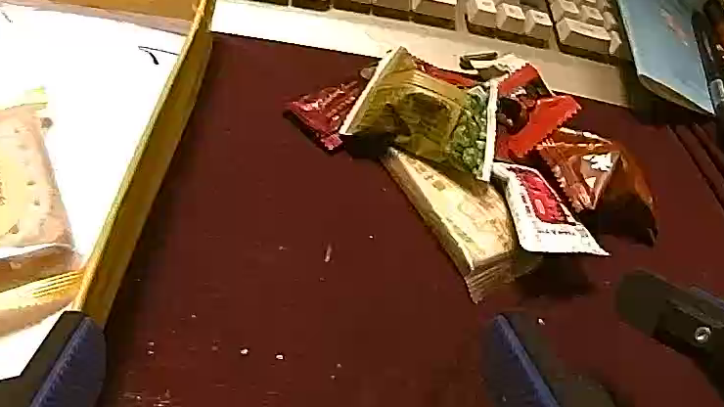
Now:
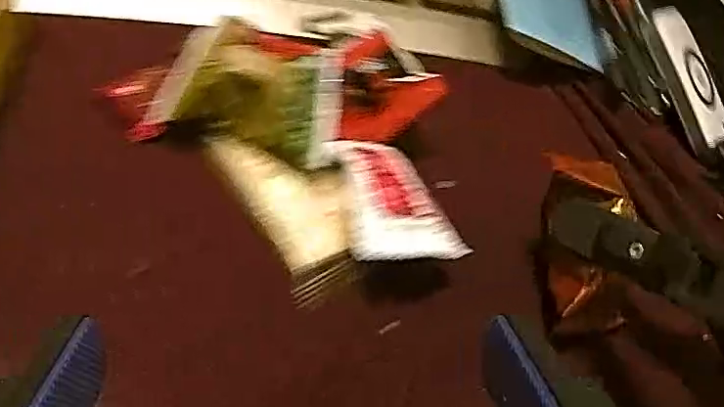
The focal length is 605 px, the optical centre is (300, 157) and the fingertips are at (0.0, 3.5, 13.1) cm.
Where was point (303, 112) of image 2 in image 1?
[470, 132]
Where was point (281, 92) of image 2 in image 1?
[451, 114]
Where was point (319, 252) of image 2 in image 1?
[483, 253]
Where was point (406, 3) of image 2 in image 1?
[548, 47]
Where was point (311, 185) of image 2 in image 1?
[476, 196]
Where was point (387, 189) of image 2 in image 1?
[538, 199]
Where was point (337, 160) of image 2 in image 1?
[497, 176]
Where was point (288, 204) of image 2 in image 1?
[457, 212]
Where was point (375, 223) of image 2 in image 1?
[529, 228]
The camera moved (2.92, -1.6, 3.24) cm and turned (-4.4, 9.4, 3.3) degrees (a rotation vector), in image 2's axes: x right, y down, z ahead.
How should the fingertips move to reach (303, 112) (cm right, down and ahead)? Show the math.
Match in image 1: (470, 132)
Lens distortion: too large to triangulate
Depth ≈ 22.8 cm
Right of the camera = (x - centre x) * depth / focal length = (303 - 300) * 22.8 / 605 = 0.1 cm
Down from the camera = (y - centre y) * depth / focal length = (112 - 157) * 22.8 / 605 = -1.7 cm
From the fingertips = (right, down, depth) - fingertips = (0.1, -1.7, 22.8) - (0.0, 3.5, 13.1) = (0.1, -5.2, 9.7) cm
Between the fingers? no
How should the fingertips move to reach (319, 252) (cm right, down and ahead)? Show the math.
Match in image 1: (483, 253)
Lens distortion: too large to triangulate
Depth ≈ 20.8 cm
Right of the camera = (x - centre x) * depth / focal length = (319 - 300) * 20.8 / 605 = 0.7 cm
Down from the camera = (y - centre y) * depth / focal length = (252 - 157) * 20.8 / 605 = 3.3 cm
From the fingertips = (right, down, depth) - fingertips = (0.7, 3.3, 20.8) - (0.0, 3.5, 13.1) = (0.7, -0.2, 7.7) cm
Between the fingers? no
